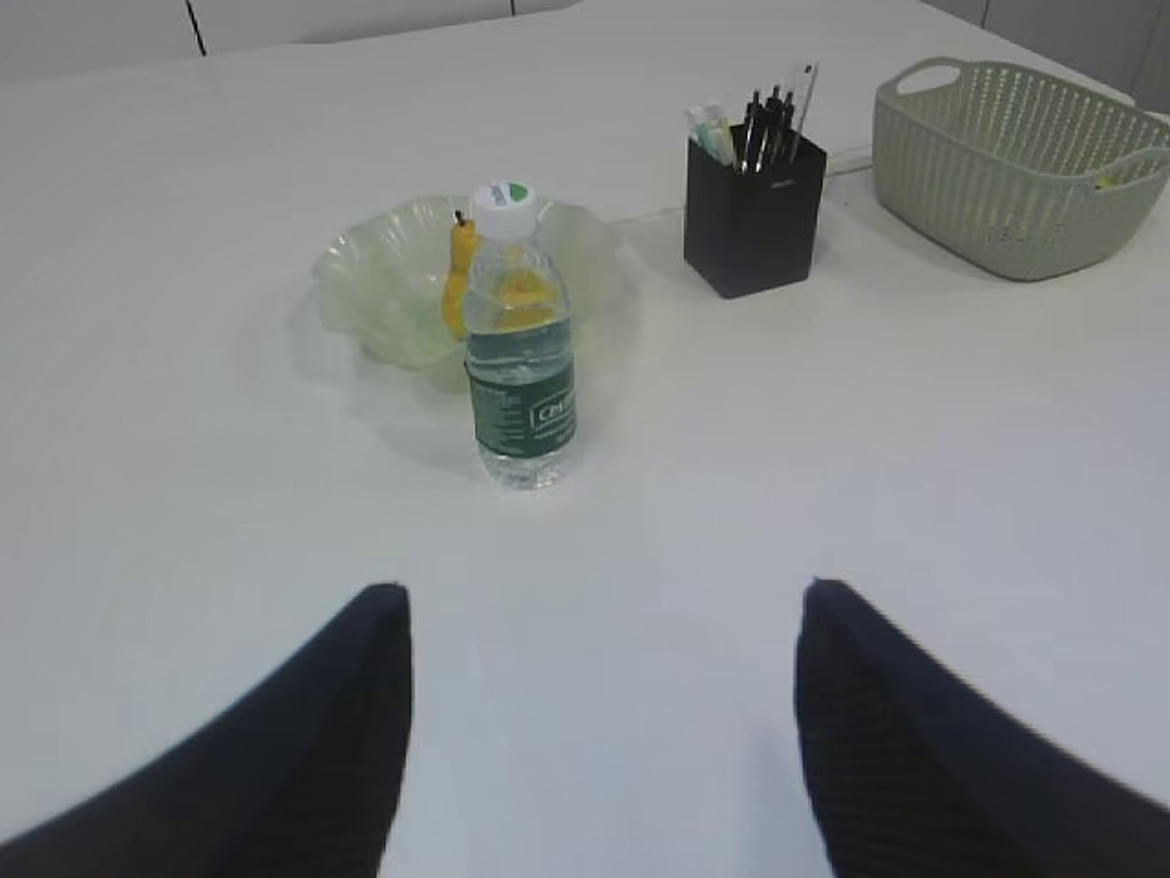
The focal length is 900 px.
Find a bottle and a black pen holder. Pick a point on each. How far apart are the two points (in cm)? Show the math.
Bottle: pixel (518, 302), depth ~ 45.6 cm
Black pen holder: pixel (750, 236), depth ~ 65.4 cm
Gap across the image ~ 16.9 cm
Depth gap = 65.4 - 45.6 = 19.8 cm
Total distance = sqrt(gap across the image**2 + depth gap**2) = sqrt(16.9**2 + 19.8**2) = 26.0 cm
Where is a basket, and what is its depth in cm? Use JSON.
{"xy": [1030, 172], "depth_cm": 62.3}
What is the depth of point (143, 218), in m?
0.81
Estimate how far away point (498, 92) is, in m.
1.02
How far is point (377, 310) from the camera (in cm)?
65.8
